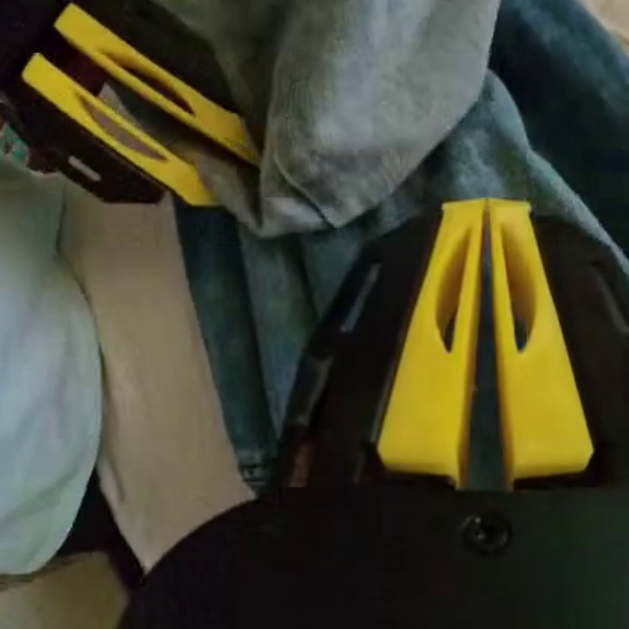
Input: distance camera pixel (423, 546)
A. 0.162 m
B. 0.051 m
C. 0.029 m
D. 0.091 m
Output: B. 0.051 m
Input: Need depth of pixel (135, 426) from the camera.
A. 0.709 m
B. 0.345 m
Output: B. 0.345 m
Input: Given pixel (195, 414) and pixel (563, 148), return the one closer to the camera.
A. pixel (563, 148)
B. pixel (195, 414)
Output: A. pixel (563, 148)
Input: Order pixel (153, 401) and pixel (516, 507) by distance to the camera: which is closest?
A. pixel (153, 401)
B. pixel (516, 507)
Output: B. pixel (516, 507)
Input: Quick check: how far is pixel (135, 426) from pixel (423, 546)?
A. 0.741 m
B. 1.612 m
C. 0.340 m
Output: C. 0.340 m
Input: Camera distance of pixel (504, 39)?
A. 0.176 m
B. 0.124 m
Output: A. 0.176 m
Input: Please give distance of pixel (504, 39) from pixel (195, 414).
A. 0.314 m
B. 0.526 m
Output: A. 0.314 m
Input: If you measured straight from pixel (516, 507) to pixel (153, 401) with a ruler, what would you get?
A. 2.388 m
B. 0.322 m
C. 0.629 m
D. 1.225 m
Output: B. 0.322 m
